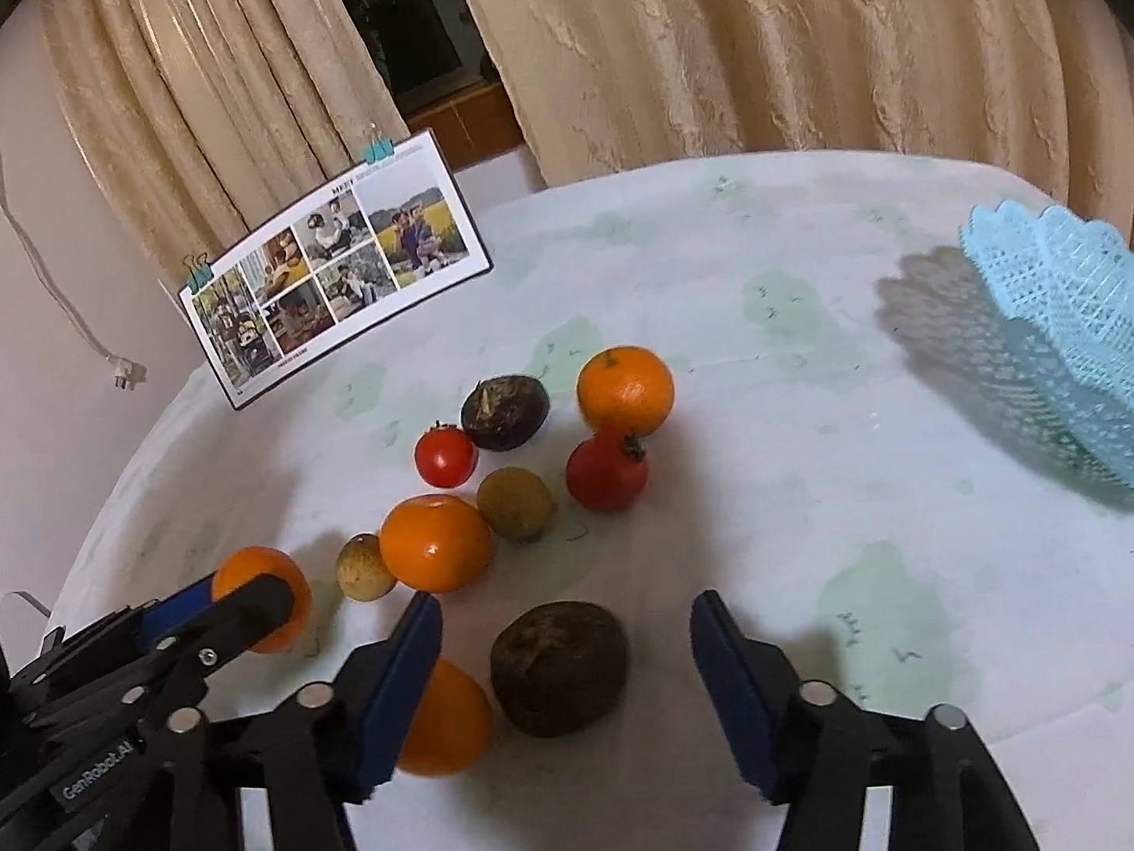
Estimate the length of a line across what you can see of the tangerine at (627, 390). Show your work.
Actual size ≈ 3.8 cm
Endpoints: (578, 383), (674, 397)
Size in pixels = √((674 - 578)² + (397 - 383)²) = 97 px
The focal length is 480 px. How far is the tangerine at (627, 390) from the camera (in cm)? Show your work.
Depth = focal length × actual size / size in pixels = 480 × 3.8 / 97 = 18.8 cm
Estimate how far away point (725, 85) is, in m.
0.486
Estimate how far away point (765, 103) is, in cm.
43.7
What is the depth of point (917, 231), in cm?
23.6
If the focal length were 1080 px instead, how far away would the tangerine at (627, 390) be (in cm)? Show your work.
Depth = focal length × actual size / size in pixels = 1080 × 3.8 / 97 = 42.3 cm
